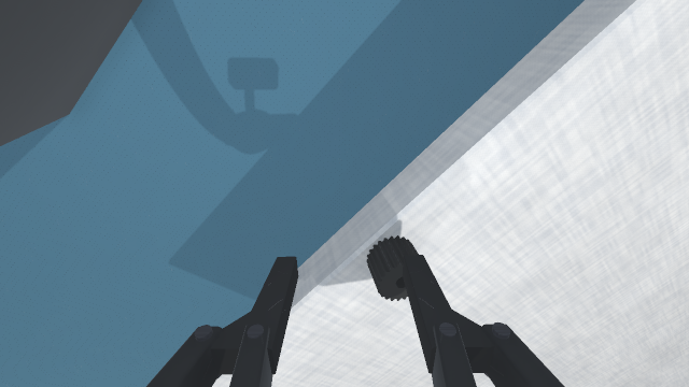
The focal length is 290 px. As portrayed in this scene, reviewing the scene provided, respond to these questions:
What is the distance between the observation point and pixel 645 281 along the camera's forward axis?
9.85 inches

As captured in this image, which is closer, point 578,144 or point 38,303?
point 578,144

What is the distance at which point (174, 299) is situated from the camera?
0.977m

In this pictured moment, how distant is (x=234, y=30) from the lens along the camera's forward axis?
2.067 ft

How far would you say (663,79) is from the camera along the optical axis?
5.67 inches

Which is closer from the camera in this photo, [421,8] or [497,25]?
[421,8]

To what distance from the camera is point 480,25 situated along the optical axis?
0.735 metres

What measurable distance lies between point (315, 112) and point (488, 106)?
64.8cm

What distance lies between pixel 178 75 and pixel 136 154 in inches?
9.06

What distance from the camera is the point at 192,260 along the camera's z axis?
912 mm

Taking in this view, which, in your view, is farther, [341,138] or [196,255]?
[196,255]

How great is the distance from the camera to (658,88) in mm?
146

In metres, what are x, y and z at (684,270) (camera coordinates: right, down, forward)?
(0.301, 0.068, 0.256)

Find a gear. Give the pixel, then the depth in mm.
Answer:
[390, 266], 143 mm

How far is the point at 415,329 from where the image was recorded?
211 mm

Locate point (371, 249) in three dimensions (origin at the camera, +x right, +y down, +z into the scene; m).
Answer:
(0.015, 0.031, 0.160)

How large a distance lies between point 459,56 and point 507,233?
2.399 ft

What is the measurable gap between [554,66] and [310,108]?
26.12 inches
